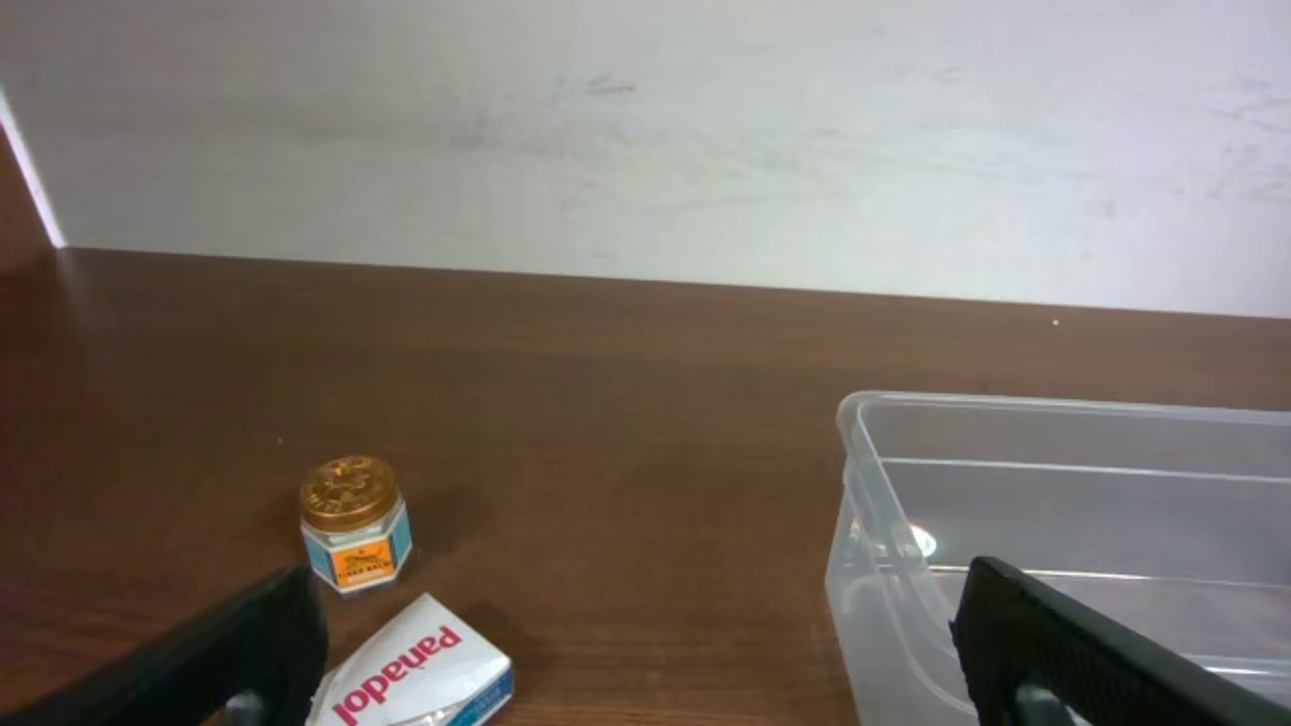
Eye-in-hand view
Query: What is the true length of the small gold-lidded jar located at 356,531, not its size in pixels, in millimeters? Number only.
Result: 57
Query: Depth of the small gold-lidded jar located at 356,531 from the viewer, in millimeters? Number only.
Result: 272
